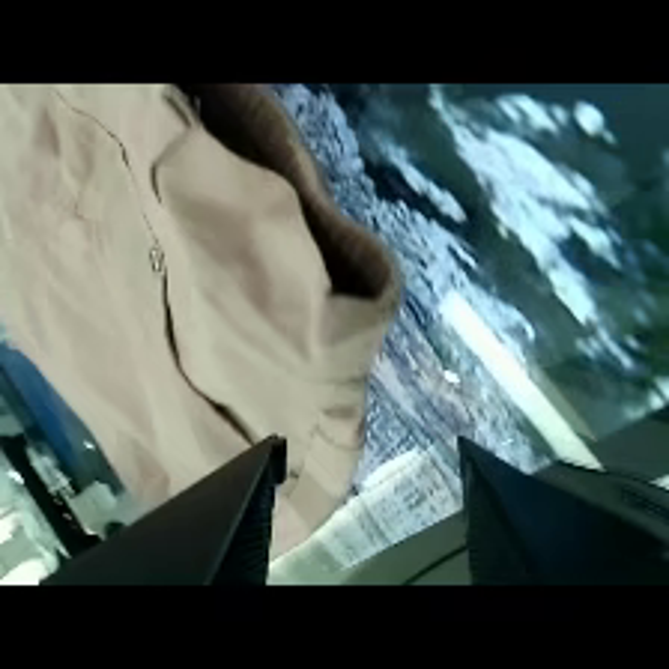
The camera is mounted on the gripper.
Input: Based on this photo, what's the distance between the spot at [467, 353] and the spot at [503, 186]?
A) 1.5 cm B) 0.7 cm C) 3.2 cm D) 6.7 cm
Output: D) 6.7 cm
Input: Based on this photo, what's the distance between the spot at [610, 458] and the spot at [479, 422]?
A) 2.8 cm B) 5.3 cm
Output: B) 5.3 cm
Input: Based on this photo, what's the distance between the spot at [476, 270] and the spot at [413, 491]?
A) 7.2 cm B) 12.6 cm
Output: B) 12.6 cm
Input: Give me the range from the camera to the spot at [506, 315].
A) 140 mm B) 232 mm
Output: B) 232 mm
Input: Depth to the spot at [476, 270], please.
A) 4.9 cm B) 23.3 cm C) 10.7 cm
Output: B) 23.3 cm
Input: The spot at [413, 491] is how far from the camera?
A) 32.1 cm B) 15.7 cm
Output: A) 32.1 cm
